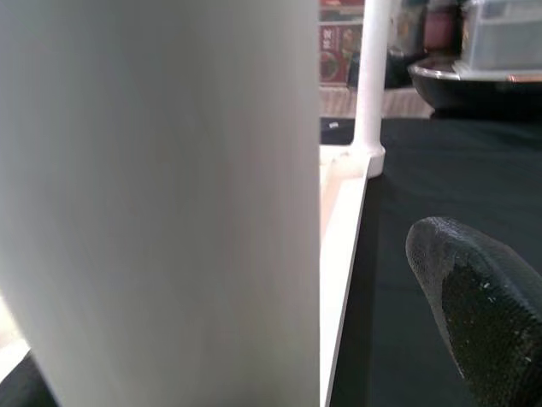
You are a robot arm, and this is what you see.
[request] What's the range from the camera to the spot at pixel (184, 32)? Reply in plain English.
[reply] The camera is separated from the spot at pixel (184, 32) by 0.06 m.
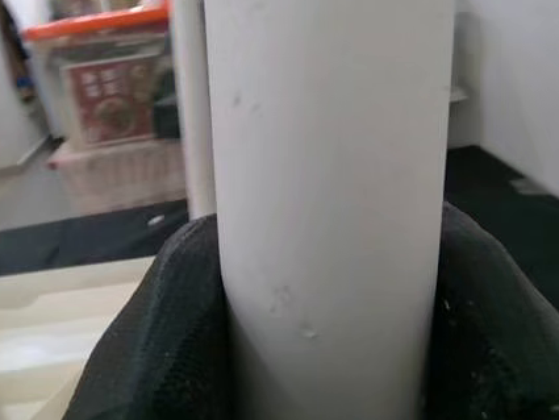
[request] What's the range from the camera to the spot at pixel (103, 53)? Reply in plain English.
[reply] The camera is separated from the spot at pixel (103, 53) by 1.07 m.
